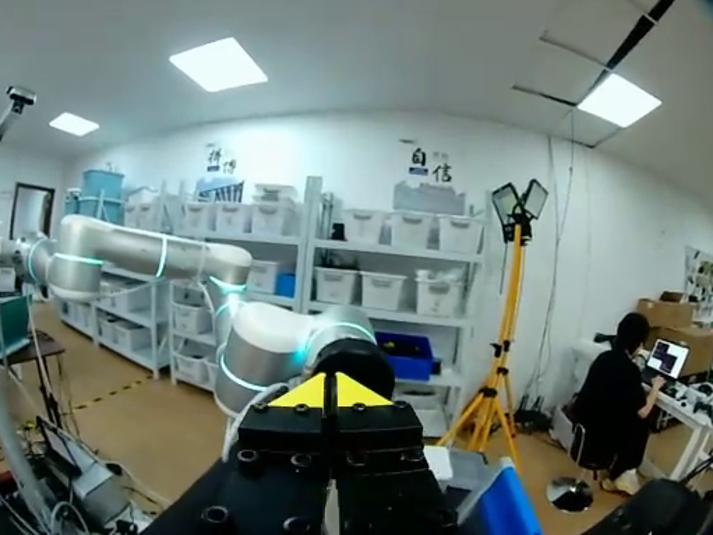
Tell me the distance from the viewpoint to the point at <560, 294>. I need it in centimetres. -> 213.4 centimetres
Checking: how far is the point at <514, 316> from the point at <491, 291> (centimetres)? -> 50.9 centimetres
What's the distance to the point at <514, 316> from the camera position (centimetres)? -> 173.0 centimetres
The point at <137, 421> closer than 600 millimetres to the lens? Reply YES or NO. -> NO
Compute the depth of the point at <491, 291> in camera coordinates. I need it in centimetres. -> 222.0 centimetres
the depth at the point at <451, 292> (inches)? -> 70.3 inches
